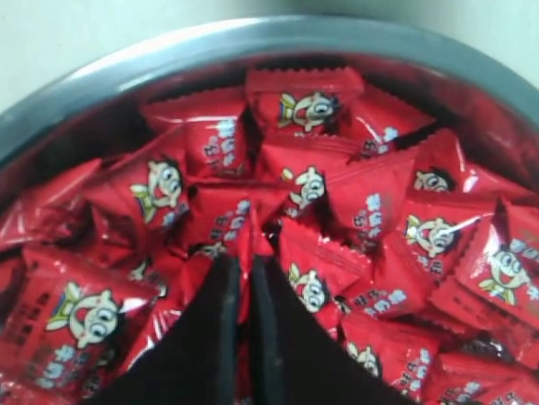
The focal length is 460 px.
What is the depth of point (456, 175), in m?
0.140
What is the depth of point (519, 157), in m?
0.138
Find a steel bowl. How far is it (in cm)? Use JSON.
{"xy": [83, 116], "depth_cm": 9.2}
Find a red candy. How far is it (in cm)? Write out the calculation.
Position in the image: (301, 101)
Edges: (250, 102), (352, 100)
Apparent span = sqrt((352 - 250)**2 + (102 - 100)**2) = 102 px
True span ~ 2.6 cm
Depth = focal length * true span / apparent span = 460 * 2.6 / 102 = 11.7 cm
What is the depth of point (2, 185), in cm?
9.6
